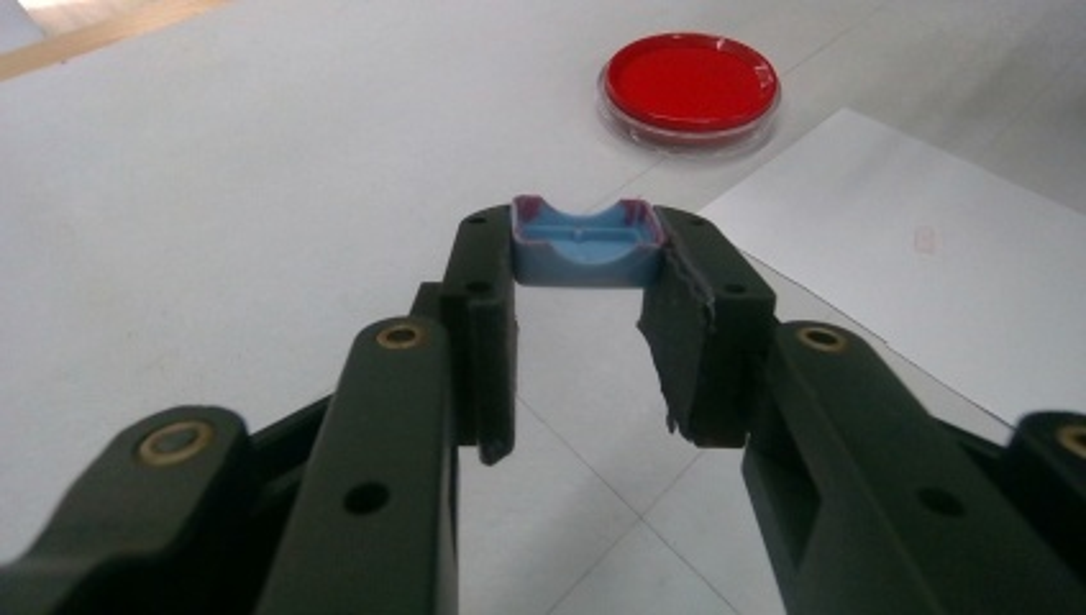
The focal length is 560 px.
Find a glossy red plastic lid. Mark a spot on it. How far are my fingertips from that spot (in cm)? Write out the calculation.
Where the fingertips would meet: pixel (567, 283), depth ~ 10.8 cm
Glossy red plastic lid: pixel (687, 83), depth ~ 24.8 cm
Ahead = object depth - fingertip depth = 24.8 - 10.8 = 14.0 cm
Right of the fingertips ~ 6.0 cm
Down from the fingertips ~ -9.6 cm
Distance = sqrt(ahead**2 + right**2 + down**2) = sqrt(14.0**2 + 6.0**2 + (-9.6)**2) = 18.0 cm
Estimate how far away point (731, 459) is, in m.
0.155
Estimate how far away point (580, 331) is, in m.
0.183
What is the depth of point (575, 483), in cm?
15.3
